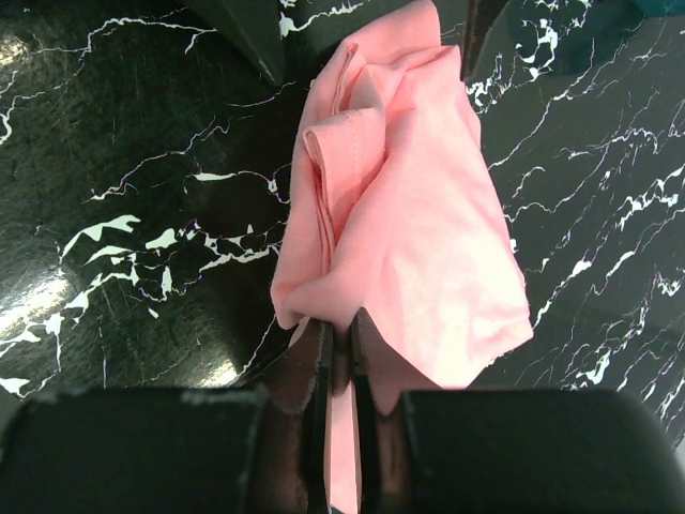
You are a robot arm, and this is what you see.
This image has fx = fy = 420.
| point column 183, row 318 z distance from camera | 0.209 metres |
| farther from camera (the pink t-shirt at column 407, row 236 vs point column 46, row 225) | the pink t-shirt at column 407, row 236 |
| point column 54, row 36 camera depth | 0.164 metres |
